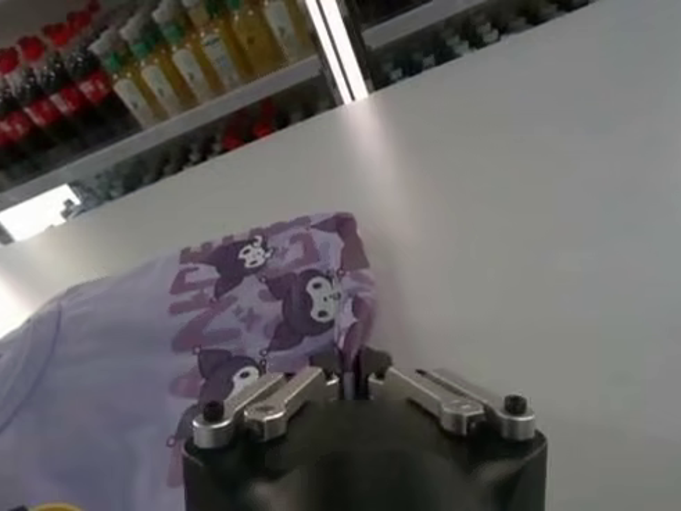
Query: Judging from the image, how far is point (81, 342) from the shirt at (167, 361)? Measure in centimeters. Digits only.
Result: 6.1
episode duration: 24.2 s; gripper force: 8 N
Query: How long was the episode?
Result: 24.2 s
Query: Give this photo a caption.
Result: A robot gripper holds the edge of a purple garment on a white surface, with shelves of bottles behind.
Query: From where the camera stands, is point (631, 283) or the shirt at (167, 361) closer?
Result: point (631, 283)
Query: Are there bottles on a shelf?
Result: Yes, several bottles stand on a shelf in the background.
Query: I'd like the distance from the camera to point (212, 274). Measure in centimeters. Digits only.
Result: 27.3
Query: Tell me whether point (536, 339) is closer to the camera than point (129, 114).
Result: Yes
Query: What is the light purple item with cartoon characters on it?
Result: It is a piece of clothing that looks like a T-shirt.
